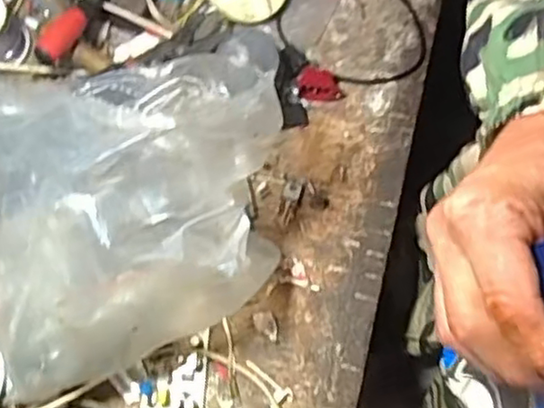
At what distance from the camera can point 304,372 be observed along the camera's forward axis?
0.52 m

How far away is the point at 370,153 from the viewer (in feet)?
1.97

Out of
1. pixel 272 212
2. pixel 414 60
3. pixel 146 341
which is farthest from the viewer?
pixel 414 60

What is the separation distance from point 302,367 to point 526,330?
10.39 inches

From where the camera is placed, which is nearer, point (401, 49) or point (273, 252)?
point (273, 252)

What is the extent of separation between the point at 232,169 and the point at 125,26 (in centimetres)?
26.6

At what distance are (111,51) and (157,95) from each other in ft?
0.64

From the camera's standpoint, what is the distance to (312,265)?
0.56 metres

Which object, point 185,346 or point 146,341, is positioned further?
point 185,346

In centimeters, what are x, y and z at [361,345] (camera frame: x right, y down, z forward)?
(7.1, 11.5, 53.0)

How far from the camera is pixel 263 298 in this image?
541 mm

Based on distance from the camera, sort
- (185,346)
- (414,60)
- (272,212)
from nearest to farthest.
(185,346) < (272,212) < (414,60)

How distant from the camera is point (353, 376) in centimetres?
52.1

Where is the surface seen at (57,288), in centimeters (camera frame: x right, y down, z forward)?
(-17.1, 6.7, 50.4)

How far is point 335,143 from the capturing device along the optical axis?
60.6 cm

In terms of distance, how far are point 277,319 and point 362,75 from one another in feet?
0.80

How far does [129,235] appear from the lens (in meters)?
0.42

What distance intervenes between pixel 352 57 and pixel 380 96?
1.93 inches

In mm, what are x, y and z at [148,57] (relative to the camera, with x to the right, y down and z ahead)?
(-114, -133, 617)

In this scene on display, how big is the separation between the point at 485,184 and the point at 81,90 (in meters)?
0.33

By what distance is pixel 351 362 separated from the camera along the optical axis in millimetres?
524

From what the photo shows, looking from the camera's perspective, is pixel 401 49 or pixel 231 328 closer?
pixel 231 328

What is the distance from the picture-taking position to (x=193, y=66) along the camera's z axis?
512 millimetres
